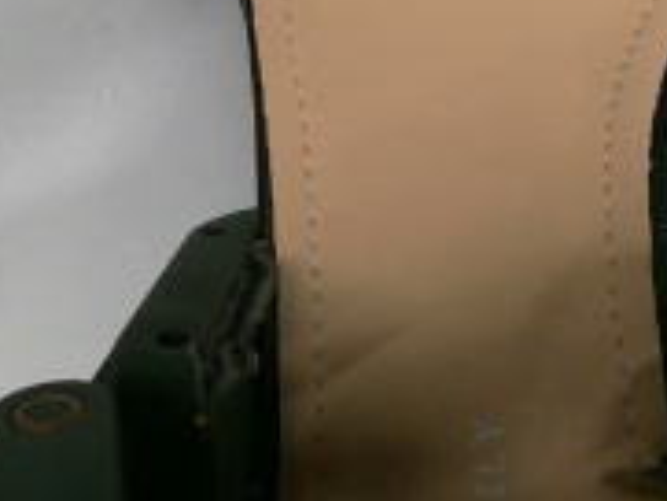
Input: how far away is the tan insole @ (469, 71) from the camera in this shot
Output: From the viewpoint of this photo, the tan insole @ (469, 71) is 88 mm away.
